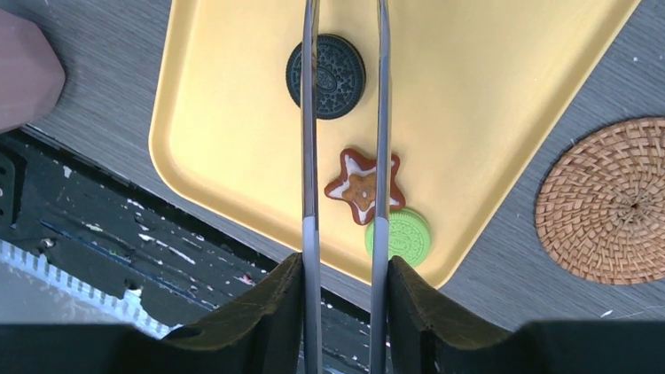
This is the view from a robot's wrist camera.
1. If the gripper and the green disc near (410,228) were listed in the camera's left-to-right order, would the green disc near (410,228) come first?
no
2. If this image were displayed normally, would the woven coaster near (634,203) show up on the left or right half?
right
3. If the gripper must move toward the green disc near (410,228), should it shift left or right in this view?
right
